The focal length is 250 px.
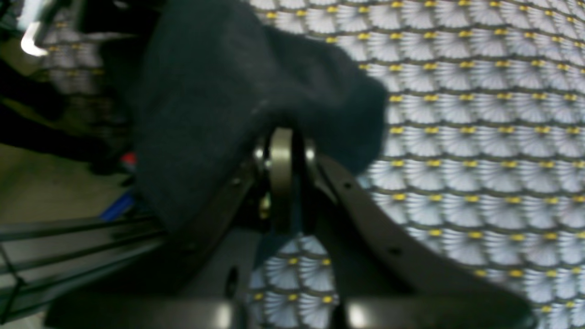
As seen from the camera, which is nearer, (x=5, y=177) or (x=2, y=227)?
(x=2, y=227)

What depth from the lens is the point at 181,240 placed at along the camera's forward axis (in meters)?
0.061

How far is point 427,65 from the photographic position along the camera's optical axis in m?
0.211

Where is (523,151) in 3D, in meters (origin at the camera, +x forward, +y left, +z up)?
(0.196, -0.182, 0.011)

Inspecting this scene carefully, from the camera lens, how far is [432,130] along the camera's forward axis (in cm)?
20.5

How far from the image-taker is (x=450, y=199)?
0.650ft

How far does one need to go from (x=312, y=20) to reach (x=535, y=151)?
213mm

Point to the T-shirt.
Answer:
(220, 91)

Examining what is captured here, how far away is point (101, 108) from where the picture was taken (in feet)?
0.777

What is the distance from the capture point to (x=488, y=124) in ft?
0.660

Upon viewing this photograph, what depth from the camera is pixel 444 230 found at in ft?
0.643

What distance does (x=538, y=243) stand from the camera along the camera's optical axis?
18.8cm

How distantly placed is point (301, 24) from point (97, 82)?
0.202m

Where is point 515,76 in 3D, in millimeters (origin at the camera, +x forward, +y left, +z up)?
(203, -182, 72)

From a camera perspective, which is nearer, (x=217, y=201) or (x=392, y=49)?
(x=217, y=201)

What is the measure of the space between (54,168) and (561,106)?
1479mm

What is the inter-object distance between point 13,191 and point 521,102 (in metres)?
1.634

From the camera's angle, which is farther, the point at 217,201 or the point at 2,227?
the point at 2,227
